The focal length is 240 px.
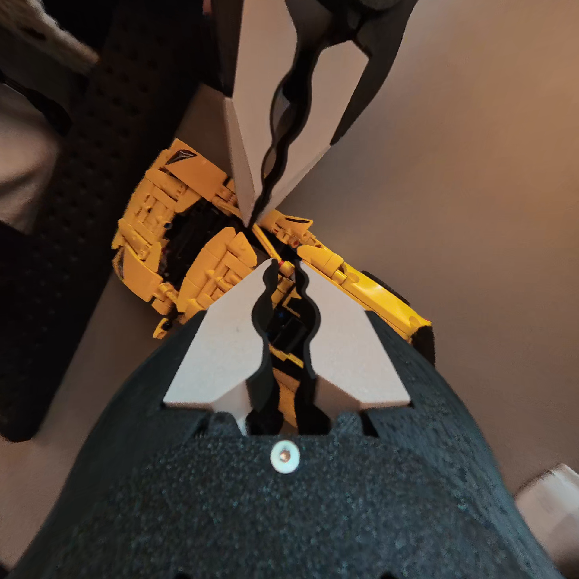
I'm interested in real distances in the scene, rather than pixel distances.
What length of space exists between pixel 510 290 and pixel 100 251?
371mm

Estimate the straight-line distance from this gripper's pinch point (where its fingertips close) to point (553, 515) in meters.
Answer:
0.25

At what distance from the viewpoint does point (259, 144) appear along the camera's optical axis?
0.12 meters

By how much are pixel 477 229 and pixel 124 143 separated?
0.32 meters

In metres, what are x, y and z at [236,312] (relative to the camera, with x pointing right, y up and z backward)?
(-0.021, -0.009, -0.095)

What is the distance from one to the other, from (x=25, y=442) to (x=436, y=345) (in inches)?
18.93

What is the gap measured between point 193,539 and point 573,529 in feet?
0.85

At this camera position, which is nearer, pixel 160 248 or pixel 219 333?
pixel 219 333

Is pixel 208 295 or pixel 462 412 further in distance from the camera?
pixel 208 295

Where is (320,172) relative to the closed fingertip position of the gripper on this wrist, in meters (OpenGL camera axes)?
(0.027, 0.087, -0.059)

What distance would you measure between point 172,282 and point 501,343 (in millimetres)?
262

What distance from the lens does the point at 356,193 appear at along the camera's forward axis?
0.21 m

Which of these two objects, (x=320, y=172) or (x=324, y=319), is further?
(x=320, y=172)

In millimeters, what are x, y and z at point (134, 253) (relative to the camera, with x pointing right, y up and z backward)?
(-128, 30, -200)

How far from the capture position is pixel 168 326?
0.618ft

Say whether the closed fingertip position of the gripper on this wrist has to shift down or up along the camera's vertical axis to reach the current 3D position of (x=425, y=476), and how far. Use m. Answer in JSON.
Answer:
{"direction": "down", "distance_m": 0.051}

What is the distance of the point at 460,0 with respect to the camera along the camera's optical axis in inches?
7.20

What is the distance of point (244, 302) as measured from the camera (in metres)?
0.10

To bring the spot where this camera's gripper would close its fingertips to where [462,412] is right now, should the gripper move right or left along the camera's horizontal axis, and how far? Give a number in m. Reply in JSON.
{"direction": "right", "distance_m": 0.044}

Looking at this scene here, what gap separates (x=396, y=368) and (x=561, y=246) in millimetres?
205

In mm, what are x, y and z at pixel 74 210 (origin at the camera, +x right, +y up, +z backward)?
(-216, 79, -245)

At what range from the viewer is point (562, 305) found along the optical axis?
179 mm

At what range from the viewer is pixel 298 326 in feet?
0.50

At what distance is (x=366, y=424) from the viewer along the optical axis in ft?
0.20

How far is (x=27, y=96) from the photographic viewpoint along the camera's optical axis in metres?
0.23

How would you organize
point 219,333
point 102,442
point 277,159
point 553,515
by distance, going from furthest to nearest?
point 553,515, point 277,159, point 219,333, point 102,442

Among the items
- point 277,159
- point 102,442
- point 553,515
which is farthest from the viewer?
point 553,515
